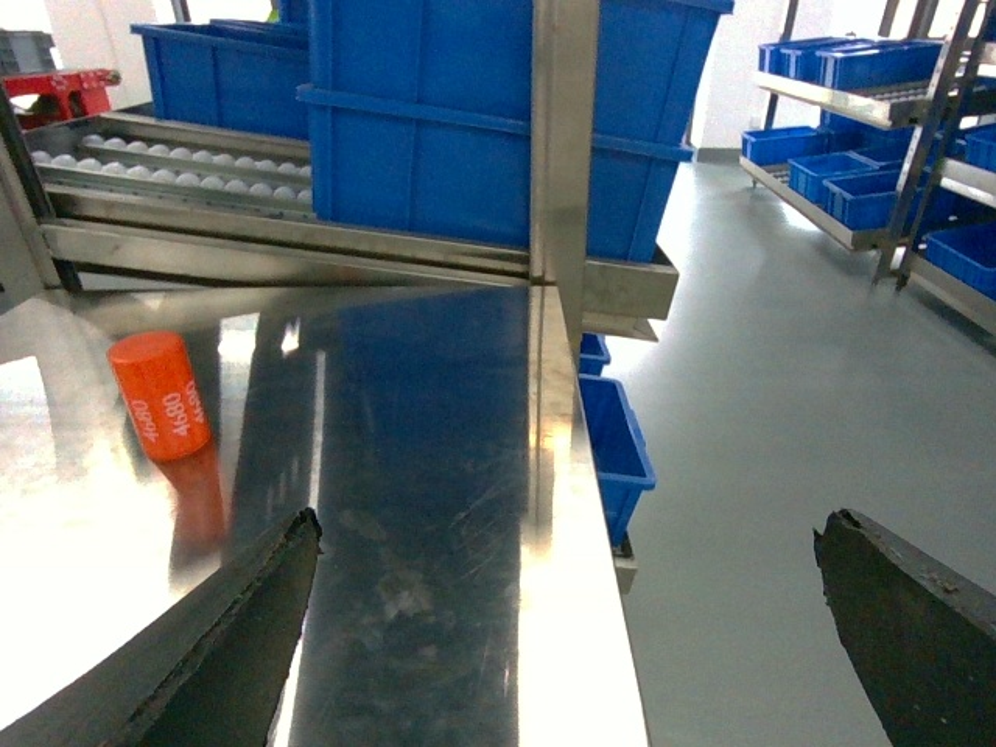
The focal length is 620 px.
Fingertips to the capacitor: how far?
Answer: 411mm
